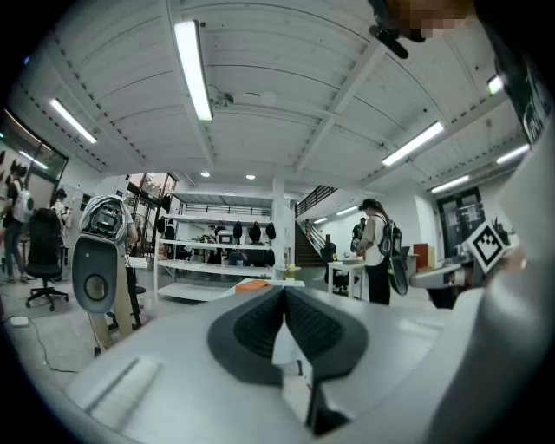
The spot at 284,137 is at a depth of 6.8 feet.
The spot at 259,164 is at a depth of 9.1 feet.
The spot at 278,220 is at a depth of 8.3 feet.
